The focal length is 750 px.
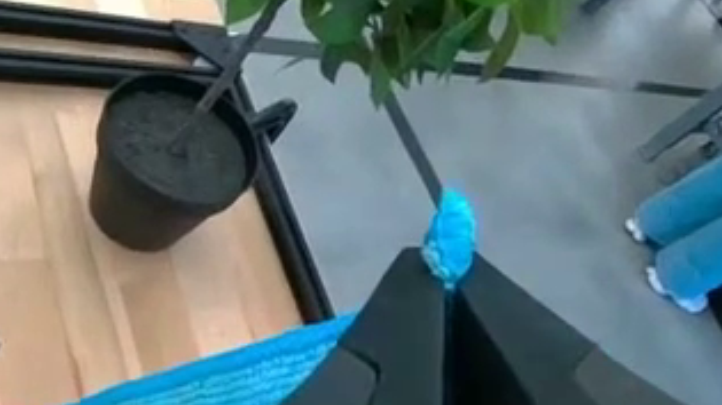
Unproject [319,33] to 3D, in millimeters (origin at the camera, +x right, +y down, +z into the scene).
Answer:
(-18, -76, 330)

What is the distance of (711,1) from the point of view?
4713 mm

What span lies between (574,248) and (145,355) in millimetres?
2344

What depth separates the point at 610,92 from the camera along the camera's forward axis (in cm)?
365.0

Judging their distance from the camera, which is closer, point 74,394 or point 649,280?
point 74,394

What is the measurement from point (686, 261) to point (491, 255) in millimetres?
861

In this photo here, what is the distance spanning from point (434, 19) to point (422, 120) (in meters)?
2.31

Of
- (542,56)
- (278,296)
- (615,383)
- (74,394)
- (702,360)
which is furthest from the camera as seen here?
(542,56)

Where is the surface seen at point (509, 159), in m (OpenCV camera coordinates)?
(0.559, -0.165, 2.799)

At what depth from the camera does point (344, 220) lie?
2131 millimetres

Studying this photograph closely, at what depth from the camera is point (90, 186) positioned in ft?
1.92

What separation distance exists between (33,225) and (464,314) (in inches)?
20.52

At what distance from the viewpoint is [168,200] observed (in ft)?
1.67

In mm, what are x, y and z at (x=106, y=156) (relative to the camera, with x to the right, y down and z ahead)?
(-175, -32, 508)

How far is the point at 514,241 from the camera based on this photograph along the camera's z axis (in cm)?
252.0

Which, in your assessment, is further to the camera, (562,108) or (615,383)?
(562,108)

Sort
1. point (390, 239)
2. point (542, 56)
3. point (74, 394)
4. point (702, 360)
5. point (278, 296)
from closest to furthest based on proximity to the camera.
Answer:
point (74, 394) → point (278, 296) → point (390, 239) → point (702, 360) → point (542, 56)

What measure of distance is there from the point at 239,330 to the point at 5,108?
0.26 m

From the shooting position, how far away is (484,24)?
351mm

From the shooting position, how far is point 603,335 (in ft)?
8.19

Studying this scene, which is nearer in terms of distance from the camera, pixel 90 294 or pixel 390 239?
pixel 90 294

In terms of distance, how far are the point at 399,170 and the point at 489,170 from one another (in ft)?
1.43

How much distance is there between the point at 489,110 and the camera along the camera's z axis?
9.568 ft
